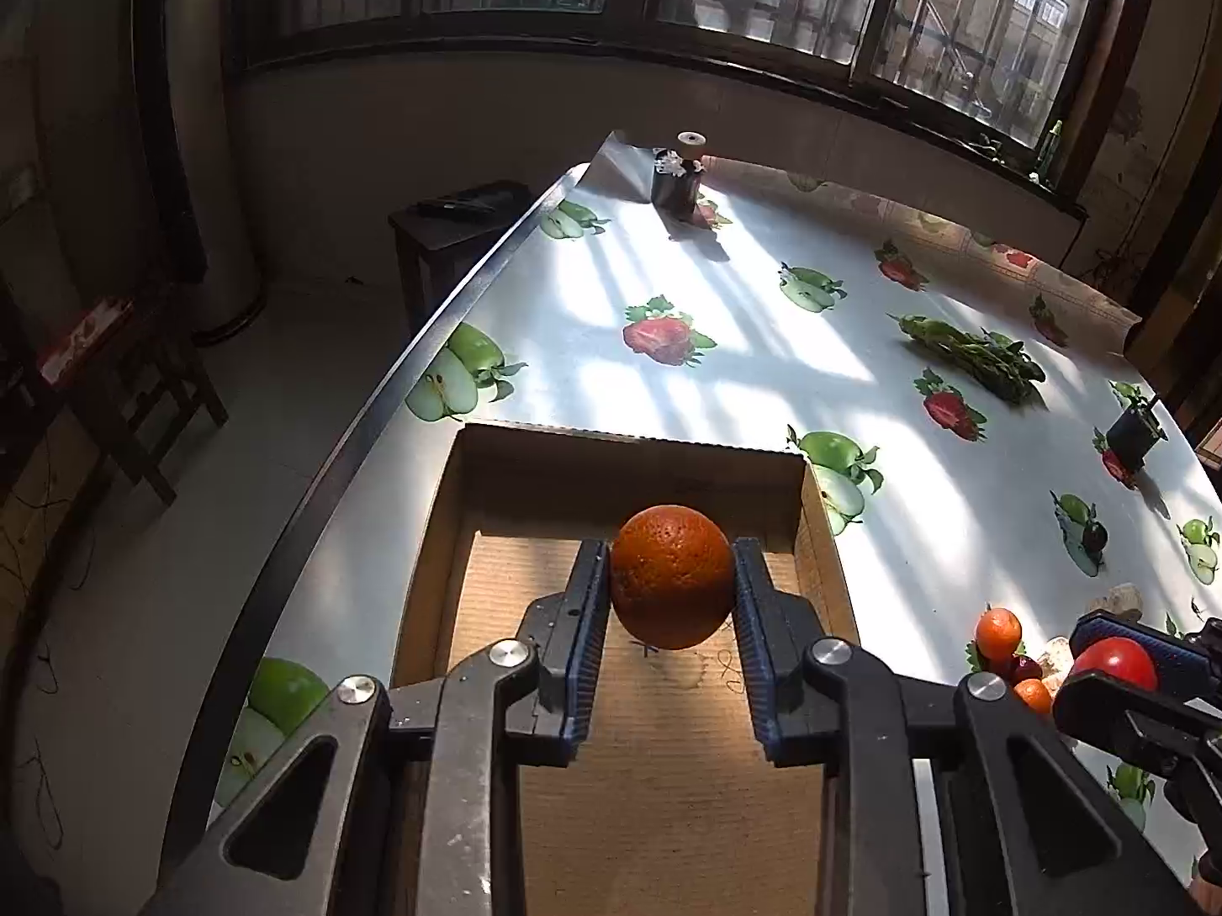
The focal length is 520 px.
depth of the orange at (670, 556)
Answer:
10.7 cm.
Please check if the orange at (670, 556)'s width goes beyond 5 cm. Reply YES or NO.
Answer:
NO.
